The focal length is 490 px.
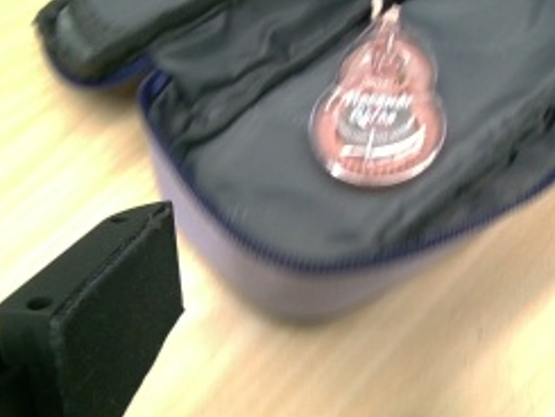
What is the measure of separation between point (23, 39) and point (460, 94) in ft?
0.728

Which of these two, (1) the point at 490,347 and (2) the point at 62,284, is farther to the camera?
(1) the point at 490,347

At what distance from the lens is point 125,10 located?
0.223m

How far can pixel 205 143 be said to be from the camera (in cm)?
20.9

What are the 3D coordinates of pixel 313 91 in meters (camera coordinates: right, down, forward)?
(0.016, -0.051, 0.214)

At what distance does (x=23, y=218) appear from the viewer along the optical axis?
21.3cm

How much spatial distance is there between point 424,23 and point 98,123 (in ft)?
0.512

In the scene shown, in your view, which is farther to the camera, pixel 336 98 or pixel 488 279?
pixel 336 98

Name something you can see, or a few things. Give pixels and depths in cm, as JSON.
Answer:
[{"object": "charm", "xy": [381, 109], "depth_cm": 19.1}]

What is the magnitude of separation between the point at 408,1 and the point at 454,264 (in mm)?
134

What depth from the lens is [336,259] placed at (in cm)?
17.2

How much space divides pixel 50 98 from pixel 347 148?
0.482 feet

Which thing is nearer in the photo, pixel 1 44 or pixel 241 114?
pixel 241 114

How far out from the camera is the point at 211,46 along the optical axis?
0.684 ft

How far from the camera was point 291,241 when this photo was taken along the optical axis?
0.180m

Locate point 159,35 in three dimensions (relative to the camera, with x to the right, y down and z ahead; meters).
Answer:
(-0.046, -0.069, 0.201)

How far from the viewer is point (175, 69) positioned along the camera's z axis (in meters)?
0.204

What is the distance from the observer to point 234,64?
0.703ft
